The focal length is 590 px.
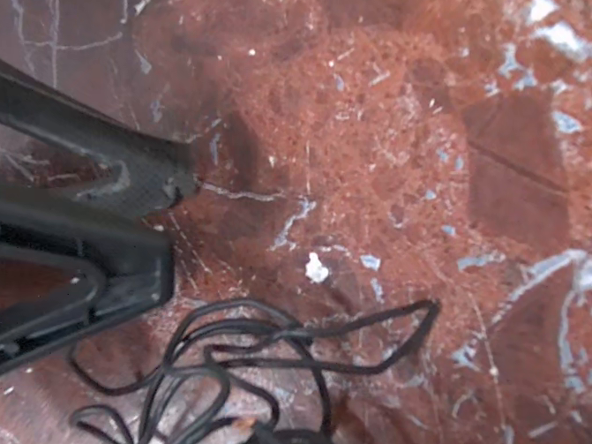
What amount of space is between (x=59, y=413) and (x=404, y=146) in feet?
0.344

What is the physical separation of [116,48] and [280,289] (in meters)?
0.079

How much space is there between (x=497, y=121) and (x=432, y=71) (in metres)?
0.019

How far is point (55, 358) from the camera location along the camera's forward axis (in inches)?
6.12

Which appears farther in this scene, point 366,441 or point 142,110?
point 142,110

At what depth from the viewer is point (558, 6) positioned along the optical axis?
0.419 ft

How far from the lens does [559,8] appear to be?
0.419 ft

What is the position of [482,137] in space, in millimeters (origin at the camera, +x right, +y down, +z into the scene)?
(41, -17, 129)

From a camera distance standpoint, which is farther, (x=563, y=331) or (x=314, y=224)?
(x=314, y=224)

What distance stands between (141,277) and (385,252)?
0.052 metres

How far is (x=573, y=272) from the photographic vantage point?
0.386 feet

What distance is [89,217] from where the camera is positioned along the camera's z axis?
10.9 centimetres

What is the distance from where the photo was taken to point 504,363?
4.69 inches

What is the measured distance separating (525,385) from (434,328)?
0.021 m

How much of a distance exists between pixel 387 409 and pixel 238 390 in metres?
0.035

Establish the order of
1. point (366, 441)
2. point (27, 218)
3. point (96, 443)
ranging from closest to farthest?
point (27, 218)
point (366, 441)
point (96, 443)

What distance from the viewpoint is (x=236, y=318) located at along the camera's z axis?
0.462 feet

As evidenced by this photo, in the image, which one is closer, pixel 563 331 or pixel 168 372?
pixel 563 331

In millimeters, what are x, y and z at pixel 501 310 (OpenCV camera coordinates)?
(43, 17, 121)

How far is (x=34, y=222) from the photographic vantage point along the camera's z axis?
103 millimetres

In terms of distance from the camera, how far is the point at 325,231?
13.7cm

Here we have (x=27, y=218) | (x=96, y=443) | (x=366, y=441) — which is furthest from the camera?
(x=96, y=443)

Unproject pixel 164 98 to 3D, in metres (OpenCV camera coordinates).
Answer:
(-0.034, -0.030, 0.158)
